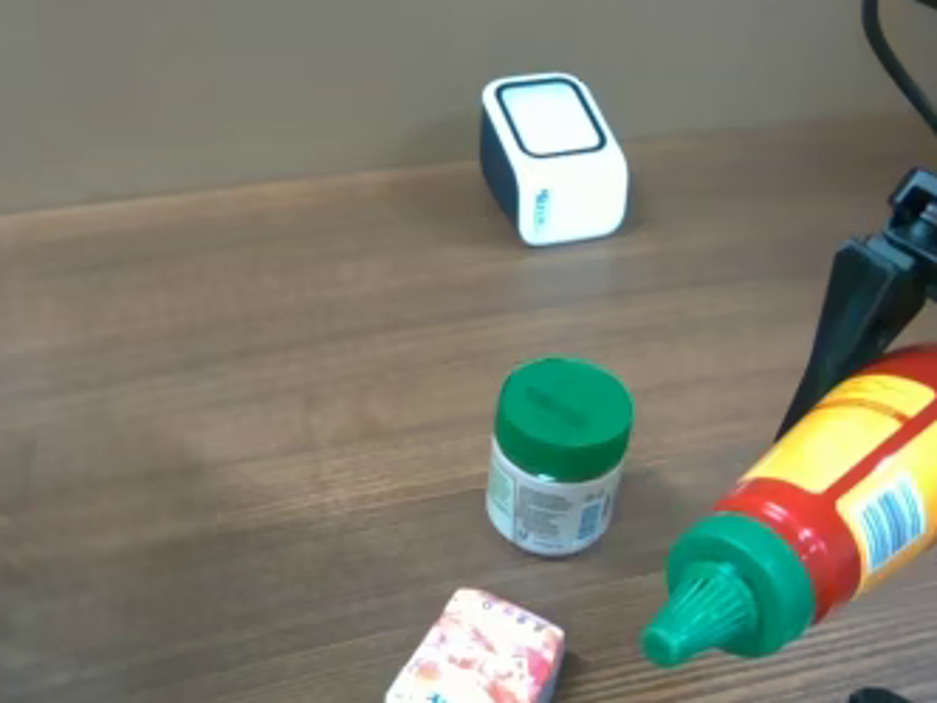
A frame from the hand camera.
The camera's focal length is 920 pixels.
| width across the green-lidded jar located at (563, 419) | 6.3 centimeters |
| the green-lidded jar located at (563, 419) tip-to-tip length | 9.9 centimeters |
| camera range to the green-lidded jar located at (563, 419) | 43.9 centimeters |
